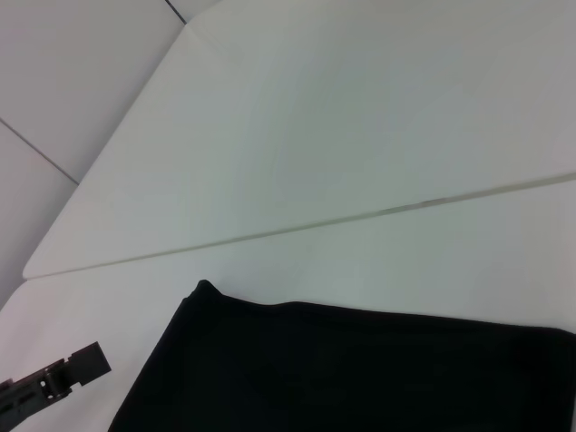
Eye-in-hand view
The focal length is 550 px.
Looking at this photo, what's the depth of the spot at (122, 245)?
1) 462.0 cm
2) 236.3 cm
3) 120.9 cm
4) 61.8 cm
4
What is the distance between the camera and the spot at (505, 289)?
1) 29.5 cm
2) 8.8 cm
3) 16.2 cm
4) 4.8 cm
1
Need to know the nearer one: the spot at (200, 199) or the spot at (562, 208).
1) the spot at (562, 208)
2) the spot at (200, 199)
1
From the camera's point of view, which is nearer: the spot at (203, 320) or the spot at (366, 320)?
1) the spot at (366, 320)
2) the spot at (203, 320)
1
From the viewpoint of this shot, is the spot at (367, 81) under 20 cm away?
1) No
2) Yes
1
Tell me the distance between the spot at (367, 81) and the spot at (562, 208).
1) 51.1 cm
2) 26.2 cm
2
